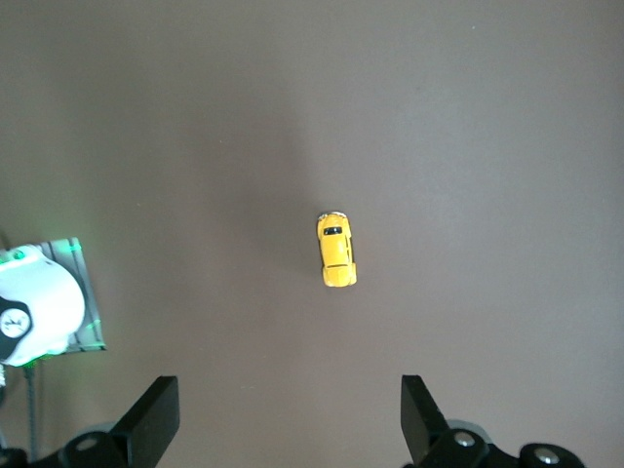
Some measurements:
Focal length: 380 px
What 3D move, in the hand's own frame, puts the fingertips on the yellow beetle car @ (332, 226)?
Right 3.4 centimeters; up 4.7 centimeters; forward 36.1 centimeters.
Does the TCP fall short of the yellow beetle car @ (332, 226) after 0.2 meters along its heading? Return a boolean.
True
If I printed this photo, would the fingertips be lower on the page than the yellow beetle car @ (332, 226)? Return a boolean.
True.
